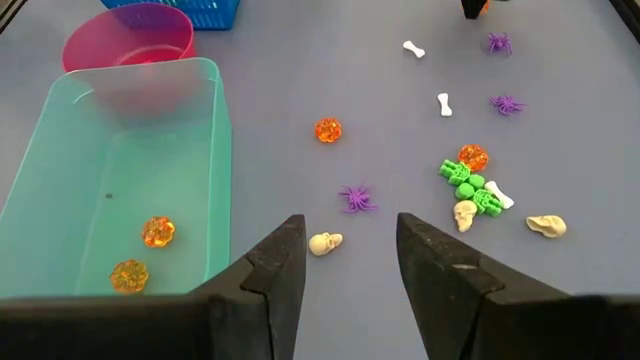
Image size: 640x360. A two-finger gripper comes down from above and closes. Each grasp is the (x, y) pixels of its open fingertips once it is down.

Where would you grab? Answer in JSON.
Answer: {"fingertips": [[427, 195], [515, 179]]}

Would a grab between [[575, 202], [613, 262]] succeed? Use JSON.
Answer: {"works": false, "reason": "misses"}

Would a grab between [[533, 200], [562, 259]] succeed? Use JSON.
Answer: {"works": true}

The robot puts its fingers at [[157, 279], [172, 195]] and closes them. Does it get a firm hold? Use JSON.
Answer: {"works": false, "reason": "blocked"}

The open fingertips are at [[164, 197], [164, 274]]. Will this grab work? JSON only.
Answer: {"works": true}

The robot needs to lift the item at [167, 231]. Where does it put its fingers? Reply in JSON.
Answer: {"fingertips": [[129, 238], [192, 232]]}

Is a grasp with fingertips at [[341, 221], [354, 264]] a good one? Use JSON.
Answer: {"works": false, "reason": "slips"}

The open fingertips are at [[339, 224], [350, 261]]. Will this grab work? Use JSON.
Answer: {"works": false, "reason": "slips"}

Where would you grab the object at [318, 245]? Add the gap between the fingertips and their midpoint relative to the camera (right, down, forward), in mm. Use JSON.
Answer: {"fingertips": [[324, 223], [332, 268]], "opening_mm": 35, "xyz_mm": [7, 49, 242]}

